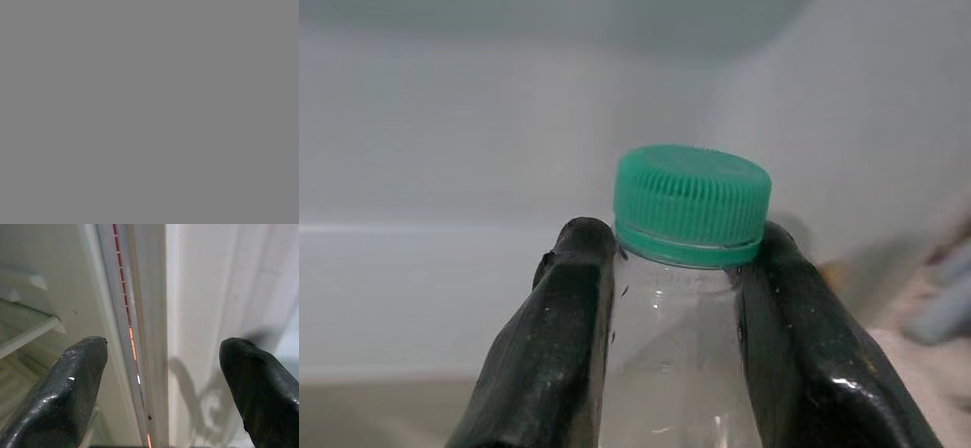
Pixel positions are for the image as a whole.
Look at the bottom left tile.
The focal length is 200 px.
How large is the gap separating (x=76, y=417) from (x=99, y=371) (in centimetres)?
2.6

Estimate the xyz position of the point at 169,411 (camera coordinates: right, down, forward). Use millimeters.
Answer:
(29, 108, 276)

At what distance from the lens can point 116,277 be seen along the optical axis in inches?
6.65

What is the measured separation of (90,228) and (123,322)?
0.292ft

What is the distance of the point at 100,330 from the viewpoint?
0.22 meters

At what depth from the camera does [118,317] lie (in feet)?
0.66

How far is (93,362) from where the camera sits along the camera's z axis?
0.08 meters

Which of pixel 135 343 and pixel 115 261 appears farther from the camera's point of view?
pixel 135 343

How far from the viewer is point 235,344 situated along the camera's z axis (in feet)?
0.28

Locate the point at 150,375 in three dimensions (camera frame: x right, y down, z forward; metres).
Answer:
(0.001, 0.050, 0.244)

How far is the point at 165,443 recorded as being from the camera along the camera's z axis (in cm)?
35.5

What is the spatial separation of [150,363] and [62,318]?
0.12m

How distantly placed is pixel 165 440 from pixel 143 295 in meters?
0.29

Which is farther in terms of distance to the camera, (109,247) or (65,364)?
(109,247)

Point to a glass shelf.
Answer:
(24, 327)

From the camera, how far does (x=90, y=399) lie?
7.5 centimetres

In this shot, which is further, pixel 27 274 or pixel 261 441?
pixel 27 274

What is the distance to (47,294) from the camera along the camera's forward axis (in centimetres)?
22.3
